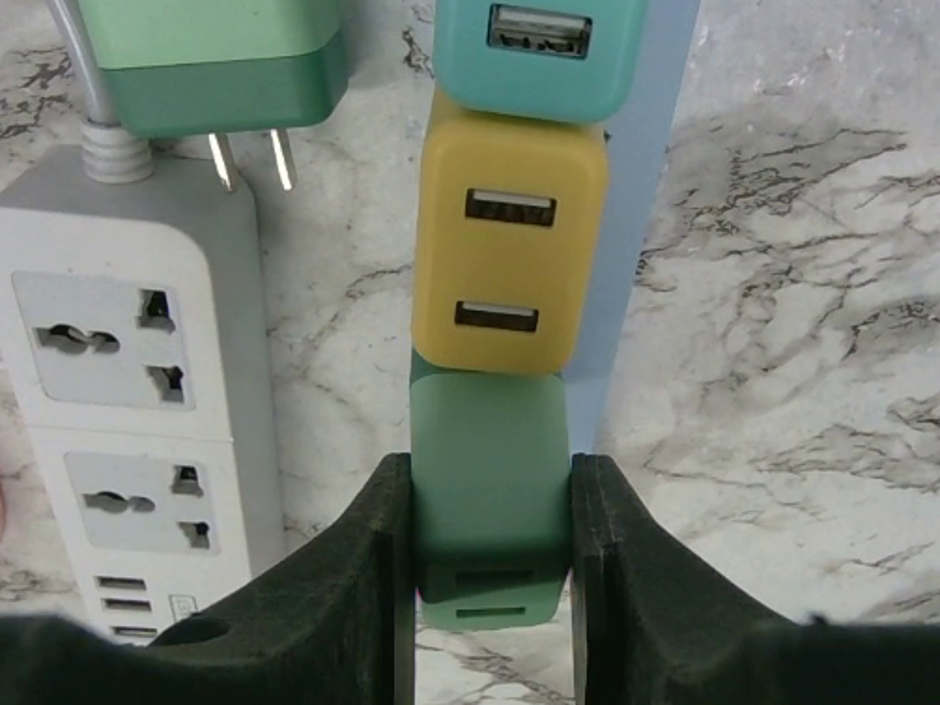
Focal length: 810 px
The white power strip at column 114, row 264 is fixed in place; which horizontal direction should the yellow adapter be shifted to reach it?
Left
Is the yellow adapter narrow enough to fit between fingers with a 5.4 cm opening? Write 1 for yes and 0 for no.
1
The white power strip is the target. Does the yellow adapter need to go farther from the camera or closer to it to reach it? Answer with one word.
Farther
